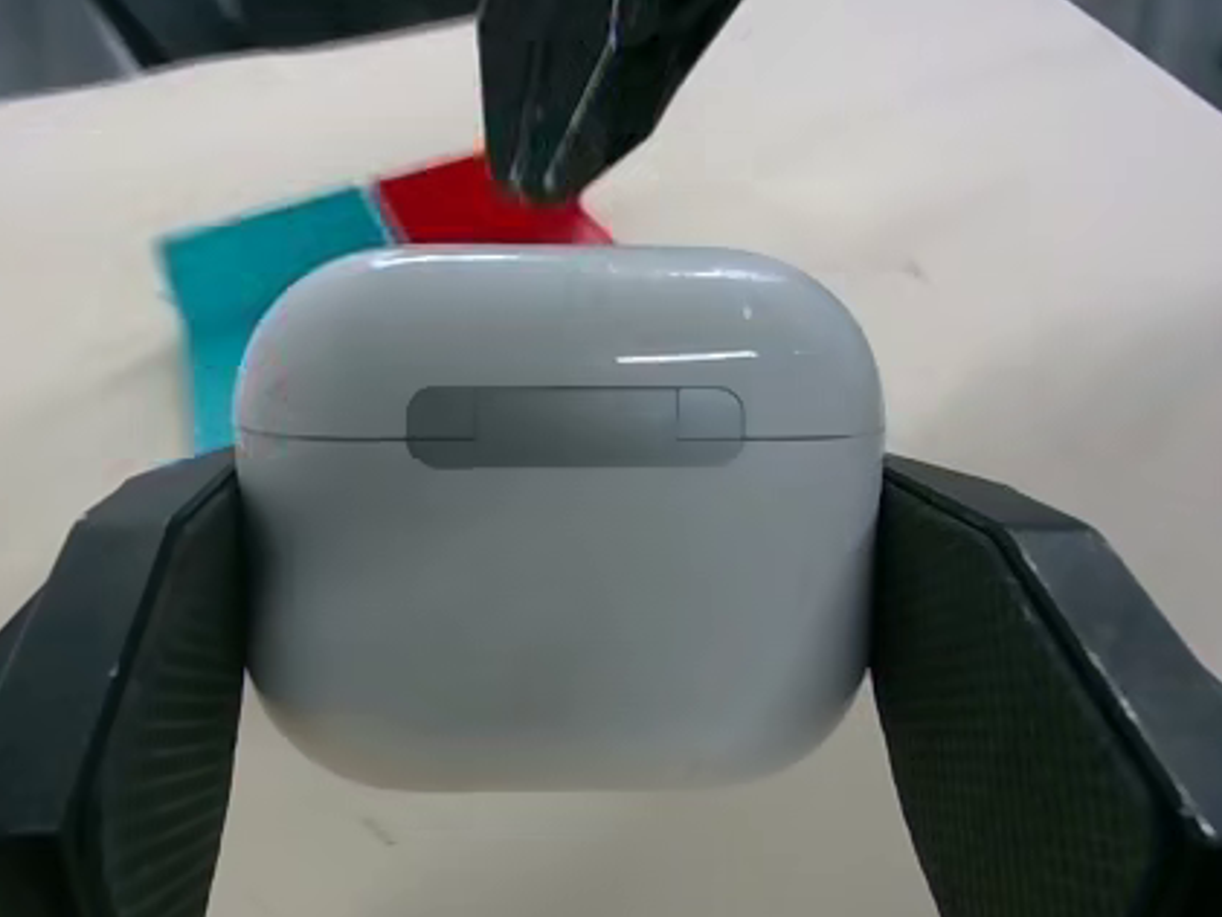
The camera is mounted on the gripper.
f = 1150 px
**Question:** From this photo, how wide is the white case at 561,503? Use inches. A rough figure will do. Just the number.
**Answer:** 2

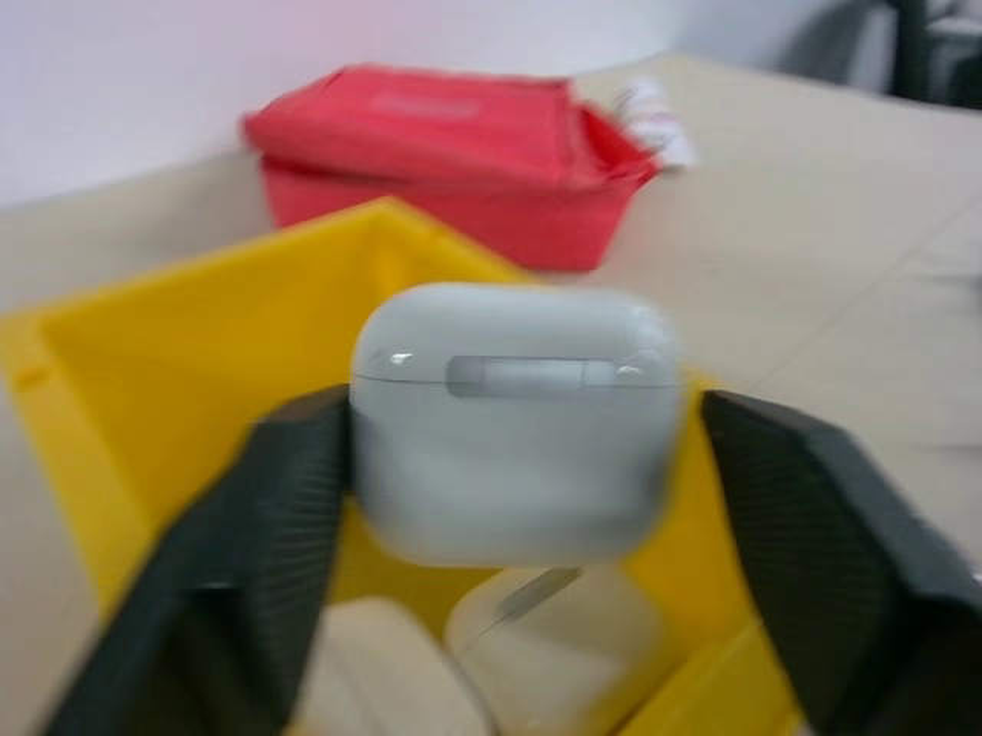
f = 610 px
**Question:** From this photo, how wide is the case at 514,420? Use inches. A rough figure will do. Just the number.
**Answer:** 2

